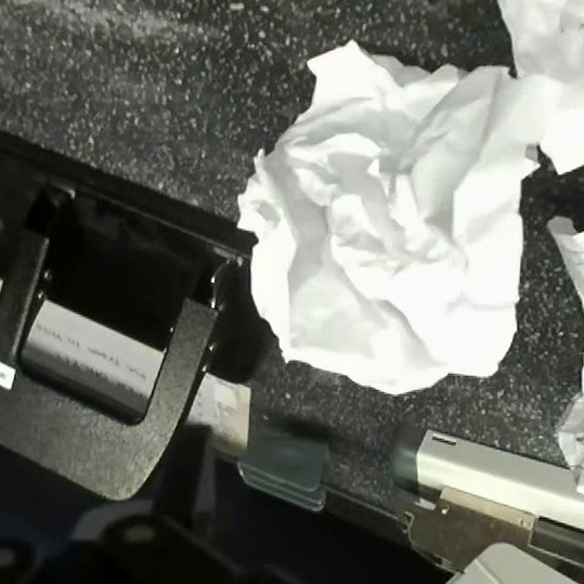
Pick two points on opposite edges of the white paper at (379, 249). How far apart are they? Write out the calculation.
Actual size ~ 12.3 cm
Edges: (356, 380), (412, 67)
Size in the image = sqrt((412 - 356)**2 + (380 - 67)**2) = 318 px
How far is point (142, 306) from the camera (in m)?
0.52
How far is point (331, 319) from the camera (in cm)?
28.8
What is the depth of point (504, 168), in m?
0.20
